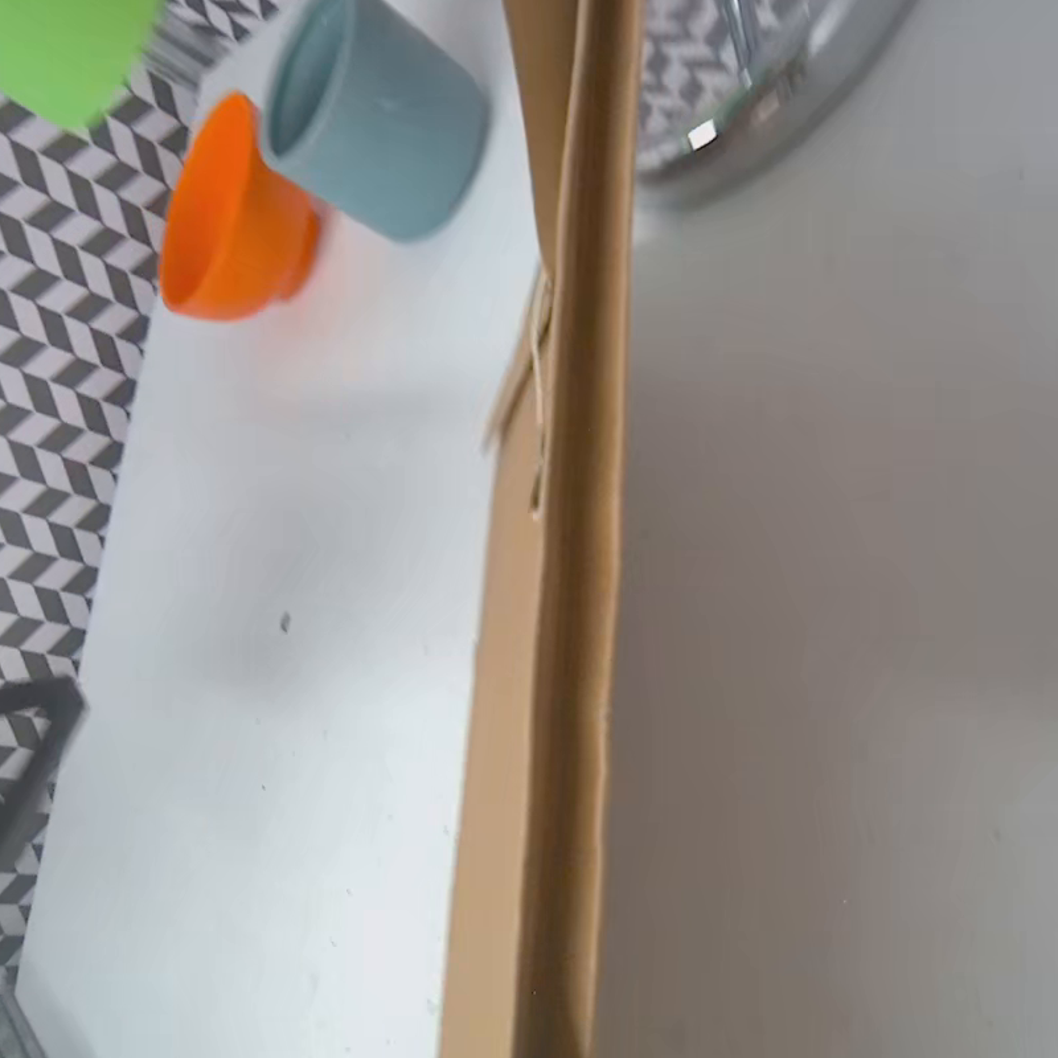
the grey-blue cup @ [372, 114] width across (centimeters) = 9
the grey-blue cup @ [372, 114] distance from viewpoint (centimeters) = 35
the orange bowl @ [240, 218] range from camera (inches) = 17
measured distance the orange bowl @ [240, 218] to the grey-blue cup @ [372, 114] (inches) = 4
